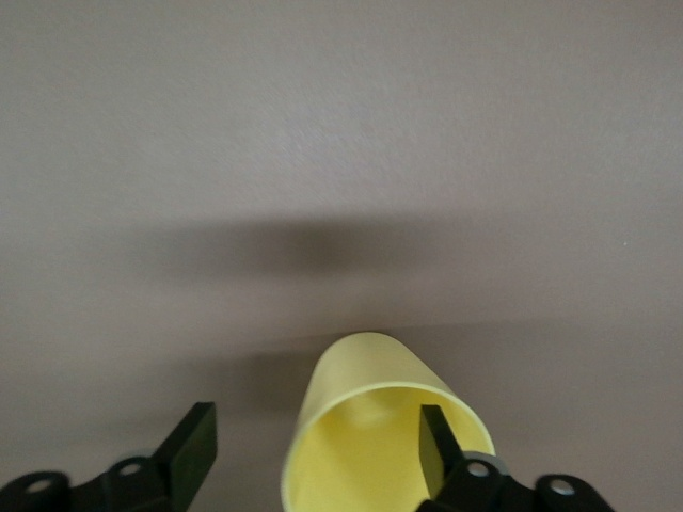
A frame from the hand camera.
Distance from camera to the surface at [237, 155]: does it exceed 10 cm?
yes

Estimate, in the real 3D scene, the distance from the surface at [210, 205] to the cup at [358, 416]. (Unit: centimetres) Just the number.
13.9

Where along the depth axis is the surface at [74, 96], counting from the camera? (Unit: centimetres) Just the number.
19.6

